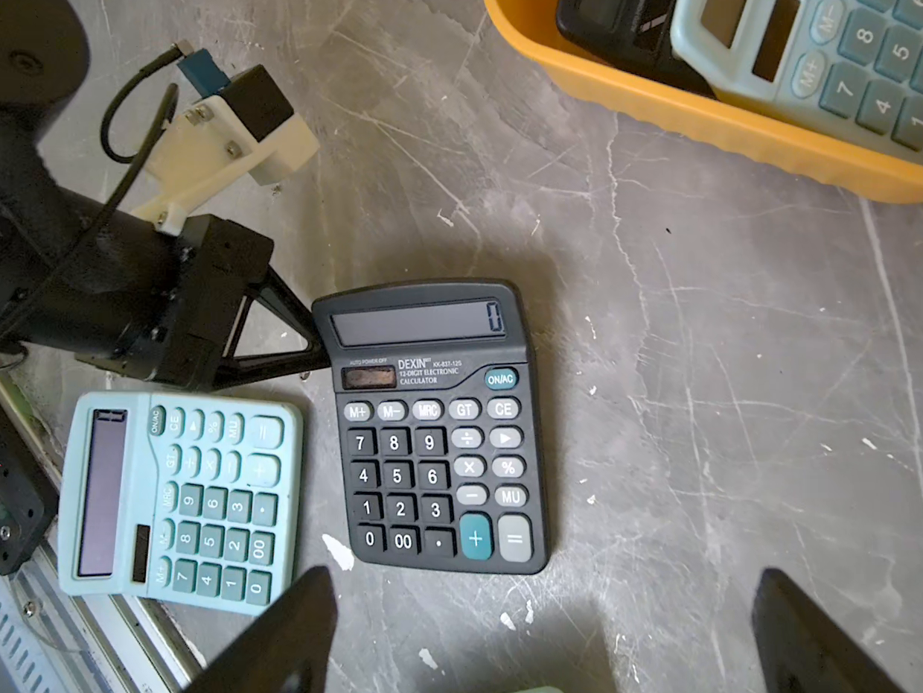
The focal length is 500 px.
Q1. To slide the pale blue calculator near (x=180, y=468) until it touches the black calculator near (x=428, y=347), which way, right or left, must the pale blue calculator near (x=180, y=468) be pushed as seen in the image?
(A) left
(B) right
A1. B

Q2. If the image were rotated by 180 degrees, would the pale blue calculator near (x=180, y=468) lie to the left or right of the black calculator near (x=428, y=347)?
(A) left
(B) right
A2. B

